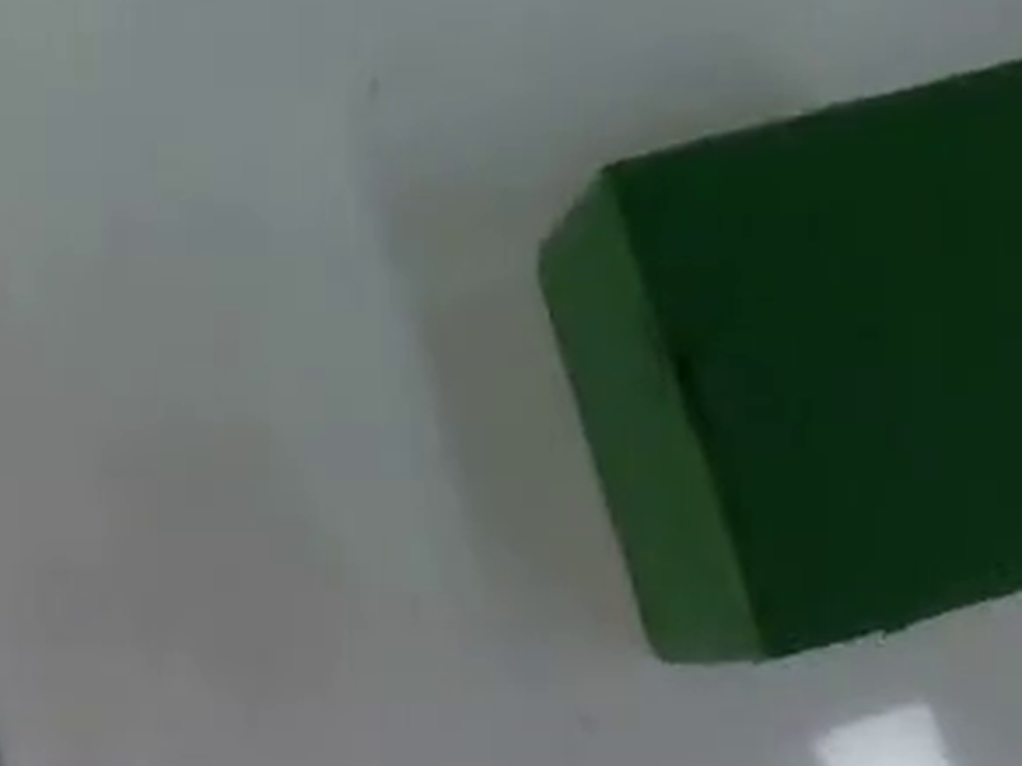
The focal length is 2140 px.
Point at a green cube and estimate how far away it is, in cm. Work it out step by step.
Position in the image: (880, 348)
Edges: (800, 116), (946, 609)
Size in the image = √((946 − 800)² + (609 − 116)²) = 514 px
Physical size ≈ 5.0 cm
Distance from the camera = focal length × physical size ÷ size in the image = 2140 × 5.0 ÷ 514 = 20.8 cm
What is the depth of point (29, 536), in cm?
24.5
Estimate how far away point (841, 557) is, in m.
0.204
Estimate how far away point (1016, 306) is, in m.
0.212
